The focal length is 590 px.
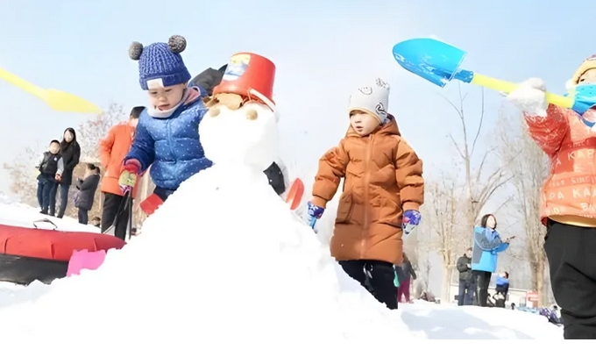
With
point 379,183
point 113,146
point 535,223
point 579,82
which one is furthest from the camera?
point 535,223

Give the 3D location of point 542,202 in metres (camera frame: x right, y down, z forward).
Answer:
(1.15, 0.10, 2.78)

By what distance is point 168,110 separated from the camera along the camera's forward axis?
11.6ft

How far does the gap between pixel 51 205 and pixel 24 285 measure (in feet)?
22.4

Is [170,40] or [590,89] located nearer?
[590,89]

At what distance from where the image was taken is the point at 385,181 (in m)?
3.42

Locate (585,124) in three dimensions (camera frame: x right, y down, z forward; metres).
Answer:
(1.24, -0.25, 2.55)

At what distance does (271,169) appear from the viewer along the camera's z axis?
3.89m

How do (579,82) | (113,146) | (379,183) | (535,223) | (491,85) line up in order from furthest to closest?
(535,223)
(113,146)
(379,183)
(579,82)
(491,85)

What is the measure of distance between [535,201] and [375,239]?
52.9ft

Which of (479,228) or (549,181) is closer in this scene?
(549,181)

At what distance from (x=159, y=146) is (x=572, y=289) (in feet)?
7.77

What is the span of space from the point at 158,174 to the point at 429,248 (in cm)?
2167

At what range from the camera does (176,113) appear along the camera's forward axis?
353 cm

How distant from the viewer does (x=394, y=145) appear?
346 centimetres

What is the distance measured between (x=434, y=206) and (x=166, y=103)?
718 inches

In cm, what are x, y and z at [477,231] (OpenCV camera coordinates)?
(232, 63, 762)

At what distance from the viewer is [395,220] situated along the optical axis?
3385 mm

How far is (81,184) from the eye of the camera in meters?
10.7

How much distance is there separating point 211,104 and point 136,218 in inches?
489

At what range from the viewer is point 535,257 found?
60.3 ft

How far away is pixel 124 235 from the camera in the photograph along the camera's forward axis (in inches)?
216

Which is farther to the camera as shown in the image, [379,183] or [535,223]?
[535,223]
